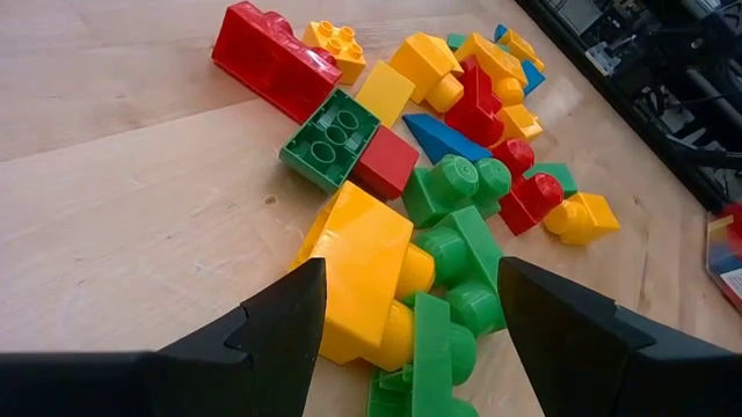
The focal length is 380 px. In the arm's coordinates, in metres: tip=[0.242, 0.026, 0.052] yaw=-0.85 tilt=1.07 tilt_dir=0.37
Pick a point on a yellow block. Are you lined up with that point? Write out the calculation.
Yellow block: pixel (361, 272)
Going straight down, the gripper lands at: (346, 316)
Gap right in the image ≈ 0.004 m
Gap up in the image ≈ 0.019 m
Image right, in the arm's axes = (cos(yaw), sin(yaw)) = (cos(-0.85), sin(-0.85)) = (0.660, -0.751)
Image up, in the arm's axes = (-sin(yaw), cos(yaw)) = (0.751, 0.660)
Move = gap right × image right + gap up × image up = 0.004 × (0.660, -0.751) + 0.019 × (0.751, 0.660) = (0.017, 0.010) m
Target = tip + move = (0.242, 0.026) + (0.017, 0.010) = (0.259, 0.036) m
Length of the move = √(0.017² + 0.010²) = 0.01972 m
Lined up (within 0.02 m)? 0.01972 < 0.02, so yes
